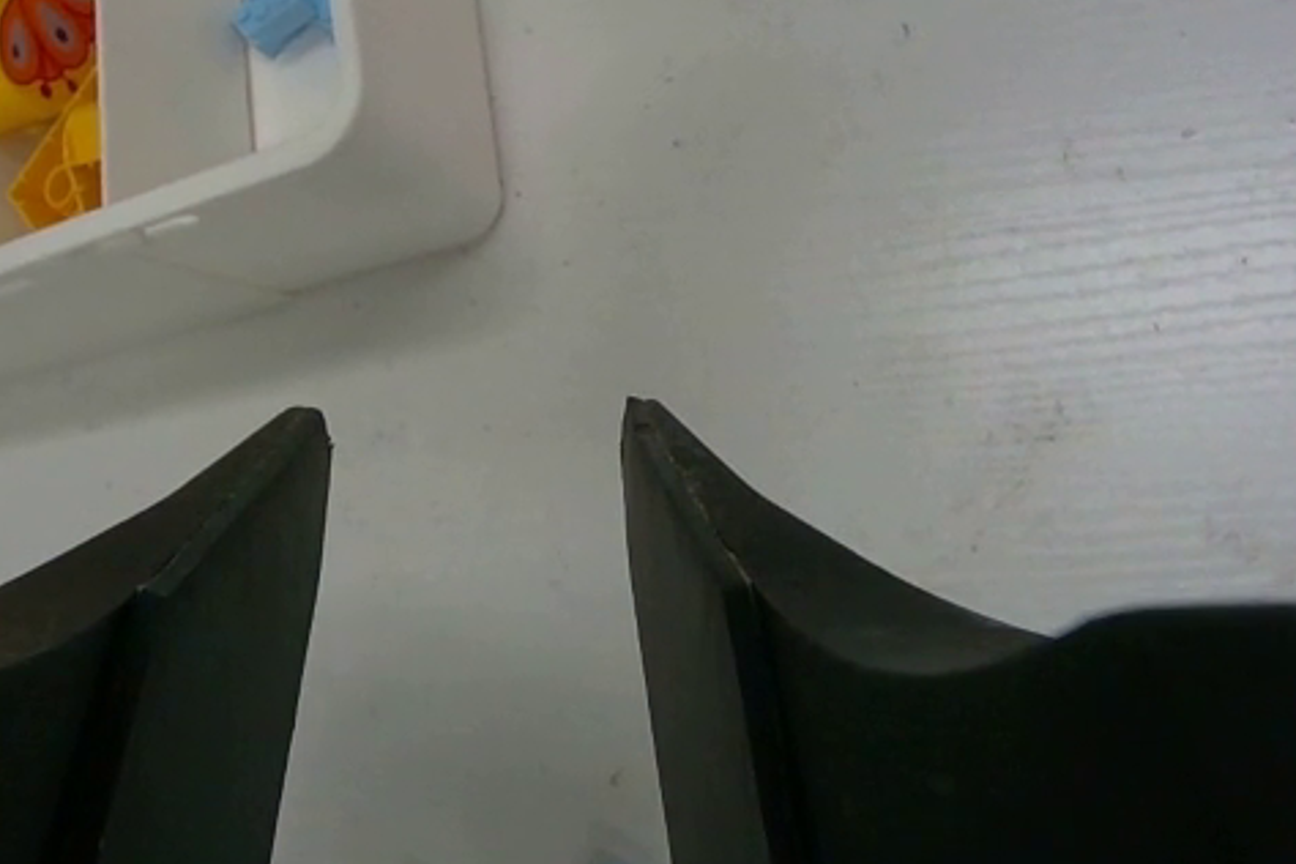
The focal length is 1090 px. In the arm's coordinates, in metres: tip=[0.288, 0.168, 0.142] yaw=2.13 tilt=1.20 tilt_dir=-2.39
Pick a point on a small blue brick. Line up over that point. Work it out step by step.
Small blue brick: at (277, 6)
Where the gripper would land: (717, 497)
Gap right in the picture ≈ -0.110 m
Gap up in the picture ≈ 0.141 m
Picture right, in the arm's axes = (cos(yaw), sin(yaw)) = (cos(2.13), sin(2.13)) = (-0.531, 0.848)
Picture up, in the arm's axes = (-sin(yaw), cos(yaw)) = (-0.848, -0.531)
Move = gap right × picture right + gap up × picture up = -0.110 × (-0.531, 0.848) + 0.141 × (-0.848, -0.531) = (-0.061, -0.168) m
Goal = tip + move = (0.288, 0.168) + (-0.061, -0.168) = (0.227, 0.000) m
Length of the move = √((-0.061)² + (-0.168)²) = 0.179 m
Lined up already (within 0.02 m)? 0.179 ≥ 0.02, so no
